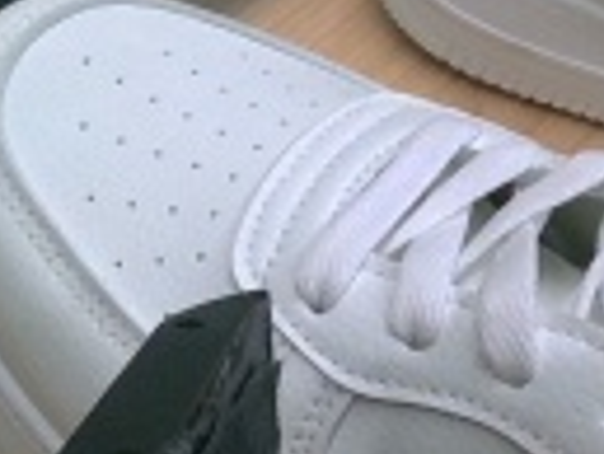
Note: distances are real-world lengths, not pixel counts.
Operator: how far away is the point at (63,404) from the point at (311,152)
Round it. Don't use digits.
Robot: Six centimetres
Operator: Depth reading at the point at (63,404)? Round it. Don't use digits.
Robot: Seventeen centimetres
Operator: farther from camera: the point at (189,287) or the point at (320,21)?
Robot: The point at (320,21)
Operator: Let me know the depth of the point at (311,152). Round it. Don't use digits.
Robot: Eighteen centimetres
